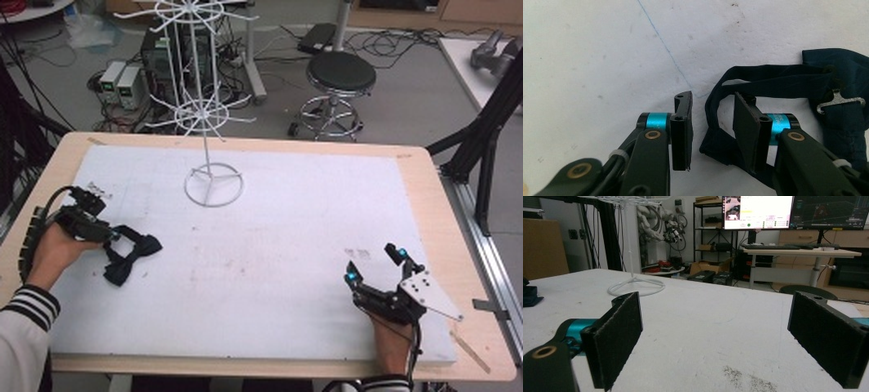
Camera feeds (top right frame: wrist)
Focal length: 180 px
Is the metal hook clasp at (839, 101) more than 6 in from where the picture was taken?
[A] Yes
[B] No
[B]
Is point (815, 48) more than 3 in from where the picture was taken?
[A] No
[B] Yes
[B]
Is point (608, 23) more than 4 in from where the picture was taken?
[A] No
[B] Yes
[B]
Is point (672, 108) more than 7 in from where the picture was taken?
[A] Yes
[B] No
[B]
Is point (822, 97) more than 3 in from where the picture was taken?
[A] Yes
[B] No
[A]
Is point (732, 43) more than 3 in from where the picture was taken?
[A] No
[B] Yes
[B]
